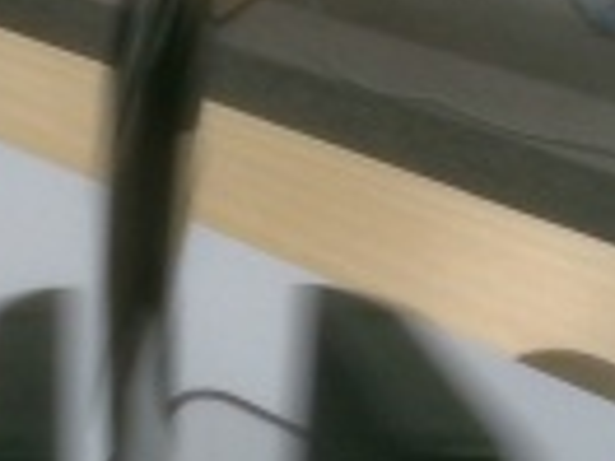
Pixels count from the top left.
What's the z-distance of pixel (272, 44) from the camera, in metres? 1.772m.
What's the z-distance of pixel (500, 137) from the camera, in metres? 1.632m.
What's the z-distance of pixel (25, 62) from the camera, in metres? 0.435m.
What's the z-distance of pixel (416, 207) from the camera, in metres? 0.382m.
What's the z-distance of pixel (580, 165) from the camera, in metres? 1.596m.
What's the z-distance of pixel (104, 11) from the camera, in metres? 1.784m.
